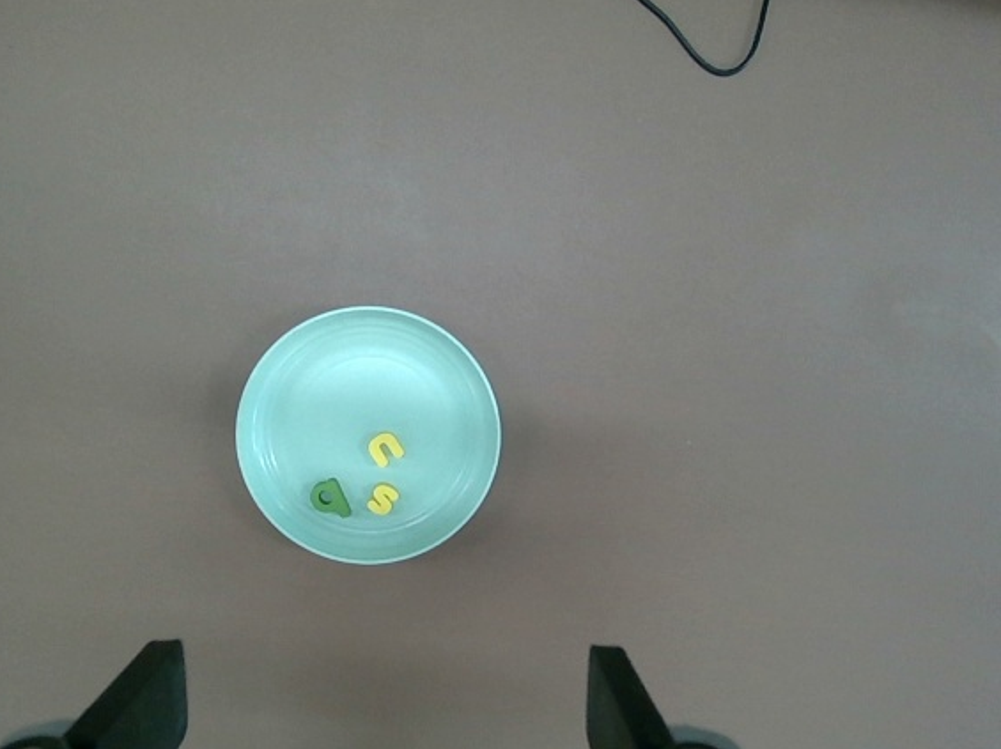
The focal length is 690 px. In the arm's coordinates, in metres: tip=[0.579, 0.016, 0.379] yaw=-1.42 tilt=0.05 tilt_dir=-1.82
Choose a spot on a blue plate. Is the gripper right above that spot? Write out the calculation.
Blue plate: at (369, 424)
Spot straight below the gripper: (397, 425)
Gap right in the image ≈ -0.022 m
Gap up in the image ≈ 0.001 m
Image right, in the arm's axes = (cos(yaw), sin(yaw)) = (cos(-1.42), sin(-1.42)) = (0.150, -0.989)
Image up, in the arm's axes = (-sin(yaw), cos(yaw)) = (0.989, 0.150)
Move = gap right × image right + gap up × image up = -0.022 × (0.150, -0.989) + 0.001 × (0.989, 0.150) = (-0.002, 0.022) m
New position = tip + move = (0.579, 0.016) + (-0.002, 0.022) = (0.577, 0.038) m
Length of the move = √((-0.002)² + 0.022²) = 0.022 m
Lined up (within 0.02 m)? 0.022 ≥ 0.02, so no
